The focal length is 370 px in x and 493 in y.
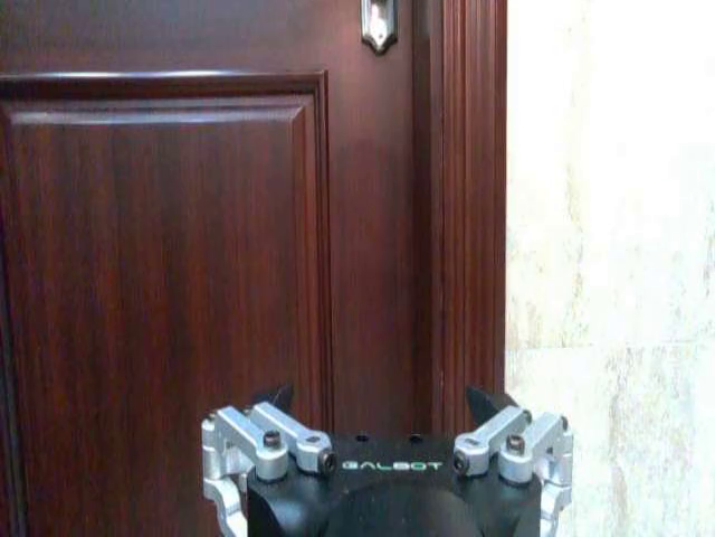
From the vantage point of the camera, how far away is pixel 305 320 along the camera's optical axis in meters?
0.501

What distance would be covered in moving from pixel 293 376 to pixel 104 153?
0.331 meters

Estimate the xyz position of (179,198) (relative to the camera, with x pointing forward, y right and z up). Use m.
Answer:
(0.482, -0.246, 0.072)

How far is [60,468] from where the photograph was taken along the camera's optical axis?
49.9 centimetres

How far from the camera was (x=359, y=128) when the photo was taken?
0.486 m

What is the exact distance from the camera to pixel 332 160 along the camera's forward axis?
1.601 feet

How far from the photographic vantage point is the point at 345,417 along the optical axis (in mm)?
510

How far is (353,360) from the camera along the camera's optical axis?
1.659 ft

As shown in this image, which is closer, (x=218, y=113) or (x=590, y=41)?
(x=590, y=41)

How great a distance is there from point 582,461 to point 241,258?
0.463 m

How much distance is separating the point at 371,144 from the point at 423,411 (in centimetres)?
26.8

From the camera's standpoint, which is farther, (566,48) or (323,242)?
(323,242)

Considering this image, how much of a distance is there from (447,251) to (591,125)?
7.55 inches

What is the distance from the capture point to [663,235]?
1.356 ft

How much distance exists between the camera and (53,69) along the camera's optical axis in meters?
0.459

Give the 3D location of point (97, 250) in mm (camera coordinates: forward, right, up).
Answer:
(480, -354, 21)

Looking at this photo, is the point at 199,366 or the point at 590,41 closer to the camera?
the point at 590,41

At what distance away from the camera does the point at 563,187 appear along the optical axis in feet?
1.327

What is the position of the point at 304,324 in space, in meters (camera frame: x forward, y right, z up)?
(0.502, -0.082, -0.055)

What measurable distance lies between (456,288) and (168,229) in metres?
0.376

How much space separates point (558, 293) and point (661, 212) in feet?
0.448
